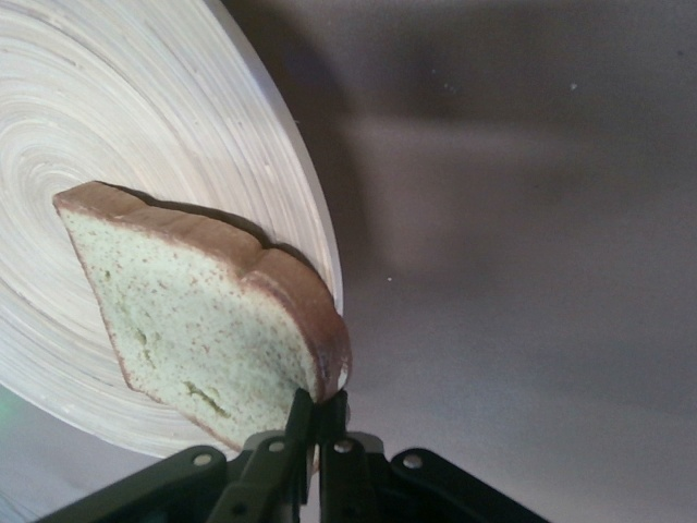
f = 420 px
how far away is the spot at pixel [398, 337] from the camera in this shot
Approximately 20.0 cm.
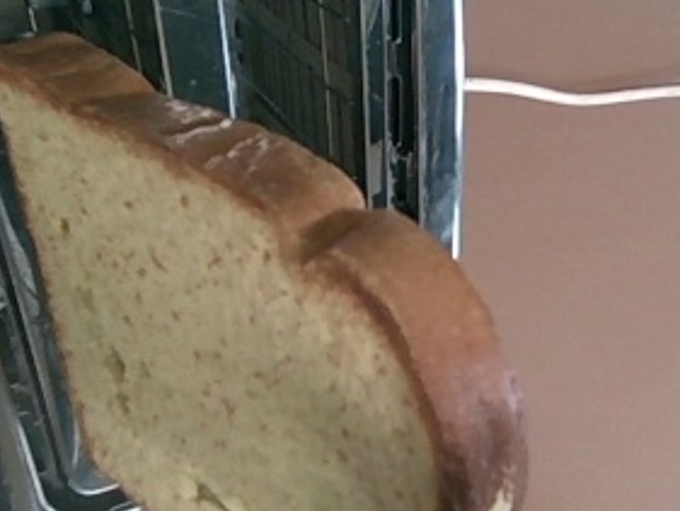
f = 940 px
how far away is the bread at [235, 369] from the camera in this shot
Approximately 18.2 cm.
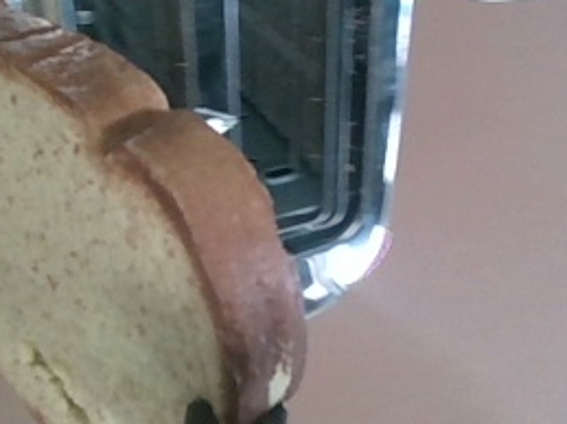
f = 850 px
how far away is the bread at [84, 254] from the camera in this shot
Approximately 17.0 cm.
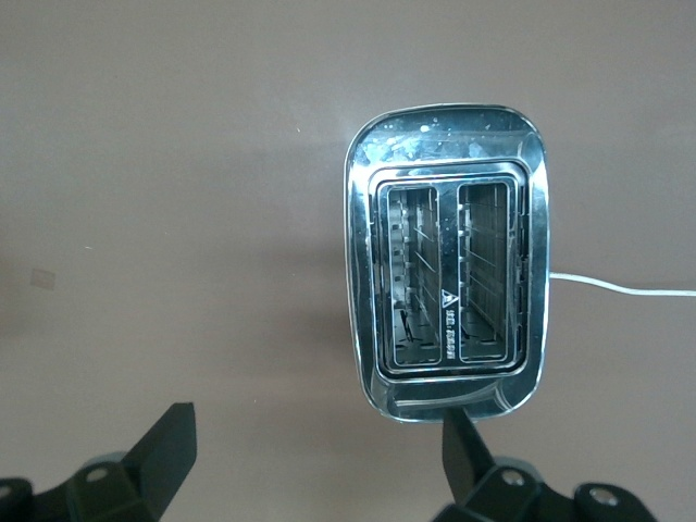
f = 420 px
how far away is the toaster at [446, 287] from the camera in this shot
Approximately 32.5 cm.
